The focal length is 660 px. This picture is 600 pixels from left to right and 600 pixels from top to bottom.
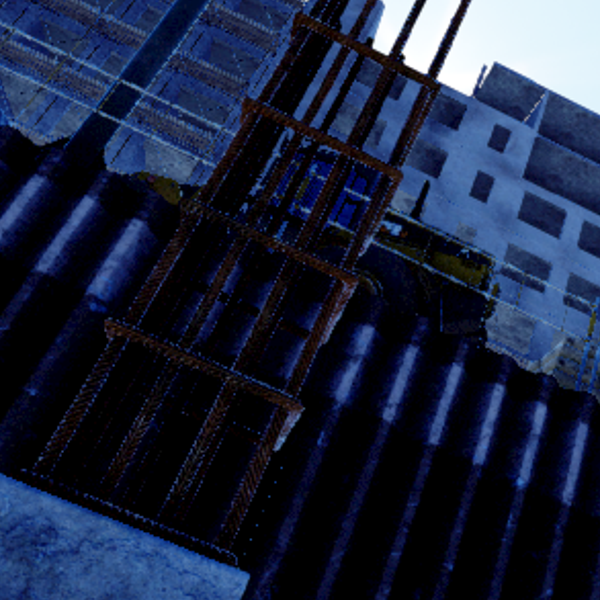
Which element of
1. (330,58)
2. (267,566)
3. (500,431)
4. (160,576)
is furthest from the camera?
(330,58)

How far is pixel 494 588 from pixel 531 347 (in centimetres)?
3021

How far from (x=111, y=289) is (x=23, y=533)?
5.21 metres

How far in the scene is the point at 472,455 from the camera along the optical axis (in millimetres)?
6256

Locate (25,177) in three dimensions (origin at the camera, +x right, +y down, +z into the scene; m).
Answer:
(-2.60, -1.17, 6.85)

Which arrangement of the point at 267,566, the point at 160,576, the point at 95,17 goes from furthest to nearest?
the point at 95,17, the point at 267,566, the point at 160,576

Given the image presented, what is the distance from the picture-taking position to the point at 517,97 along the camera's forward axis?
43.4 m

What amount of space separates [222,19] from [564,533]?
3756 centimetres

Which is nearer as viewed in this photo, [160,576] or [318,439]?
[160,576]

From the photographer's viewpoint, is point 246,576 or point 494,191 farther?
point 494,191

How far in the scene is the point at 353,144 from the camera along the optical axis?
2.05 metres

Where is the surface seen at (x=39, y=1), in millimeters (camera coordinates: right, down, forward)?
(-13260, -15568, 37441)

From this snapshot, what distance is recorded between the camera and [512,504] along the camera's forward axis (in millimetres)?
6090

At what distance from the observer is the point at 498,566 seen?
583 centimetres

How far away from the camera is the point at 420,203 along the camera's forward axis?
38.3 feet

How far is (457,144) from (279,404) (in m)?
39.5

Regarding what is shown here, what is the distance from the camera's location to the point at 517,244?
120 ft

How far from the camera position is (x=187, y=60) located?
3631cm

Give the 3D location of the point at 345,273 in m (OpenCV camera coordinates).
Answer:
(0.14, -0.07, 1.83)

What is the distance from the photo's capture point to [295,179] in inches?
98.1

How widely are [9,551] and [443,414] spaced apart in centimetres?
541

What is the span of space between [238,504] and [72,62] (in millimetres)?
43218
